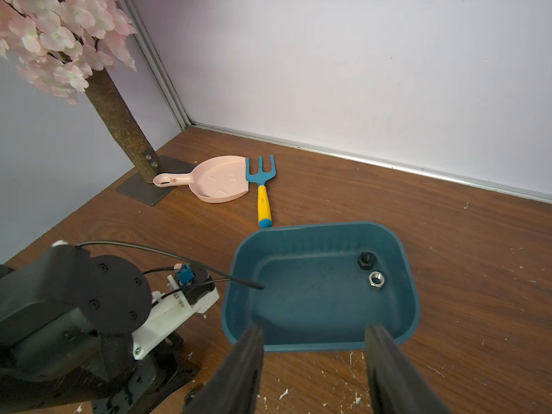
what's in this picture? A wrist-camera view of a wood-look tabletop with a teal tray, a small toy fork, a pink dustpan, an artificial blossom tree and part of a robot arm.
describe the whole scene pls A teal tray holding a silver nut and a small black ring-shaped part sits on a brown wood-grain surface, with two dark gripper fingers in the foreground. Behind it are a pink dustpan and a blue and yellow toy fork near the base of a tree with pink blossoms. A black robot arm with cables is on the left, and pale walls enclose the back.
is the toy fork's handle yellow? Yes, mostly yellow.
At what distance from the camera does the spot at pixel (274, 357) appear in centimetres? Somewhere near 31.8 centimetres.
